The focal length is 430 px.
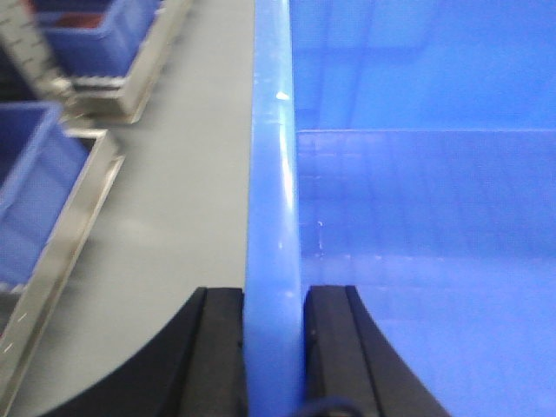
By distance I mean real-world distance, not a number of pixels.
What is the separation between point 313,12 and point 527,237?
21.7cm

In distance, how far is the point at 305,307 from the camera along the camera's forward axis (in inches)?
4.00

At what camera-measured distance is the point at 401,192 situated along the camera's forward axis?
31.8cm

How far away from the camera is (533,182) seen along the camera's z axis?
33.1cm

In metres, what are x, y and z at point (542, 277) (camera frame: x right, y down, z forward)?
(0.183, 0.059, 0.289)

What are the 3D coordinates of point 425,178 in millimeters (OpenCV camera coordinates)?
(115, -8, 315)

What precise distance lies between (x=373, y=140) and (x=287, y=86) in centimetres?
21.3

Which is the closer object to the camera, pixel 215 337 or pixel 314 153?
pixel 215 337

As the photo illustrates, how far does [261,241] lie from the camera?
111mm

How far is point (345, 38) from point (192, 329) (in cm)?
23.3

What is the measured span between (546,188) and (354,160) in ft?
0.483

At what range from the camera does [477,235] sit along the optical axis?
29.9 cm

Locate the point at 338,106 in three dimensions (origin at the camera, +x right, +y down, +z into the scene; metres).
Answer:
(0.053, -0.063, 0.326)

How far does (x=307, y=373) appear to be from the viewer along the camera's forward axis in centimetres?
9.3

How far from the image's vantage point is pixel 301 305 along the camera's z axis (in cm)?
10.1

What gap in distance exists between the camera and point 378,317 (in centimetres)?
29.7

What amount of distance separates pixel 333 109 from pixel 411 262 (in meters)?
0.126

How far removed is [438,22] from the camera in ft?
0.877

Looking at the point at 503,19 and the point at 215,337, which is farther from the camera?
the point at 503,19

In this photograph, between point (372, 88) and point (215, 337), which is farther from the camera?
point (372, 88)

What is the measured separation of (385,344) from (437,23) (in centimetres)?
24.2
